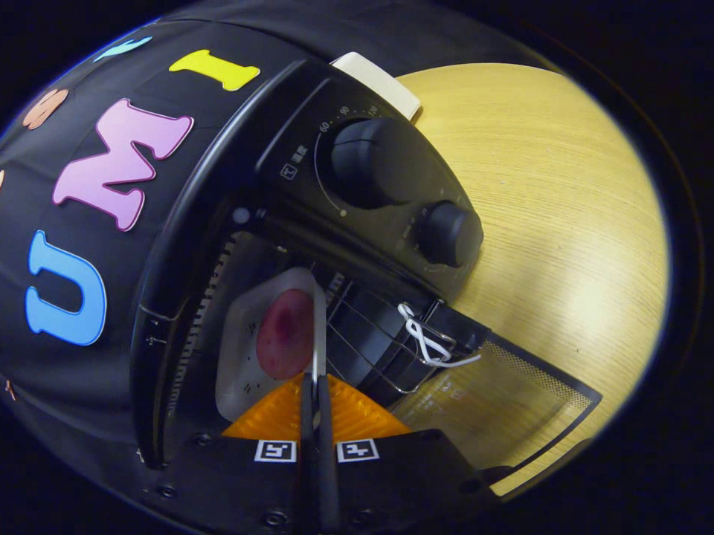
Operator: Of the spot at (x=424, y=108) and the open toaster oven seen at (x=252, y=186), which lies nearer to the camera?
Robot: the open toaster oven seen at (x=252, y=186)
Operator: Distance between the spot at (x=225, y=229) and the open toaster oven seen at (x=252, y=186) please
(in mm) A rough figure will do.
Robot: 17 millimeters
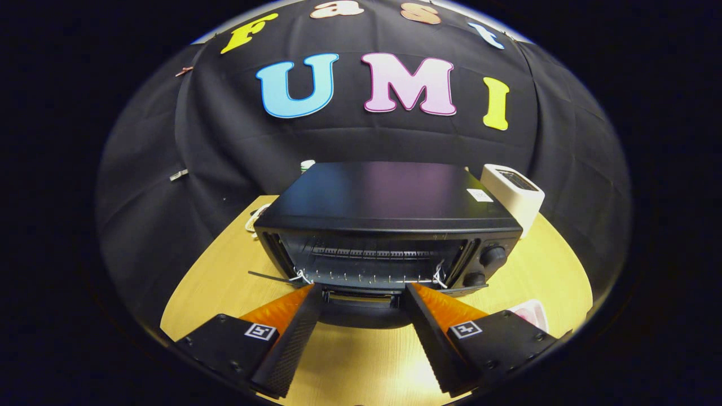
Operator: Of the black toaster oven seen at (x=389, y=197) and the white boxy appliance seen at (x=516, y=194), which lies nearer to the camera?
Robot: the black toaster oven
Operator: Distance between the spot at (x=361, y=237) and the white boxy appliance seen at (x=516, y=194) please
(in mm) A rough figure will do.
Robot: 388 millimeters
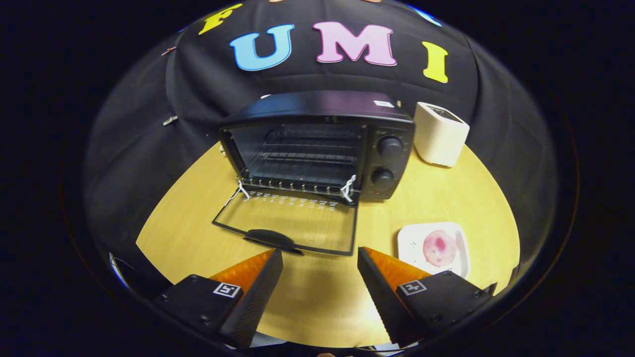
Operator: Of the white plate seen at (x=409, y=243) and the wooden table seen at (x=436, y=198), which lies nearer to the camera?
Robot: the white plate
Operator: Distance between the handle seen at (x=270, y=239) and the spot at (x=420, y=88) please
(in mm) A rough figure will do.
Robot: 873 millimeters
